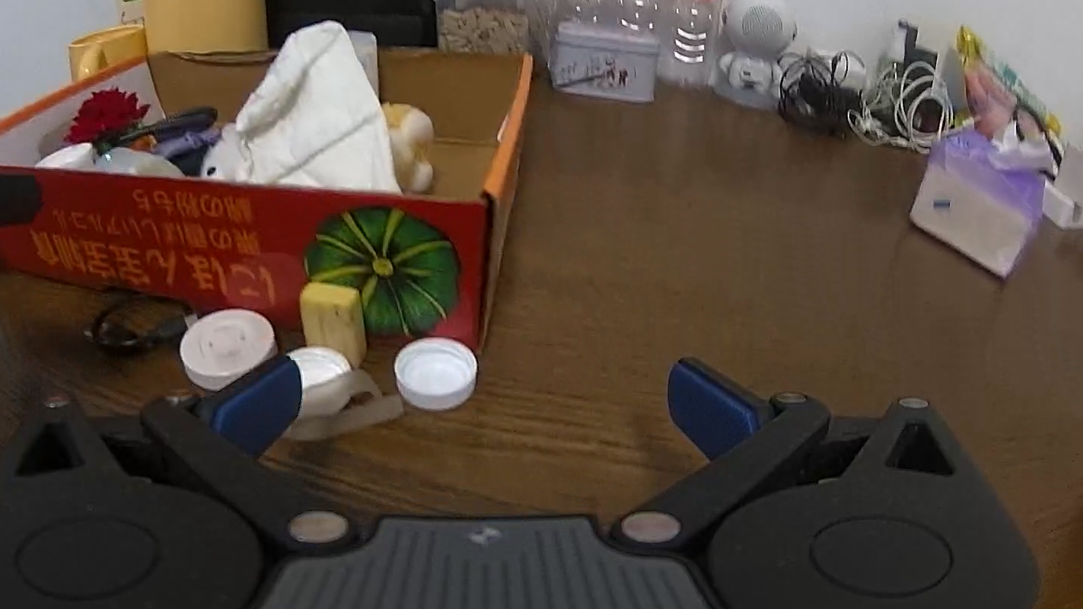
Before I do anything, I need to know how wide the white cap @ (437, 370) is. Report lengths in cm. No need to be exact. About 3 cm.
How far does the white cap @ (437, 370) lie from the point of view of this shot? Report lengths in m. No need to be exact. That's 0.20 m.
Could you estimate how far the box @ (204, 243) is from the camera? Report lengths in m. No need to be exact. 0.21 m, roughly.
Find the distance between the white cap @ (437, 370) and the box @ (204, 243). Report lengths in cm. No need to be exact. My estimate is 11 cm.
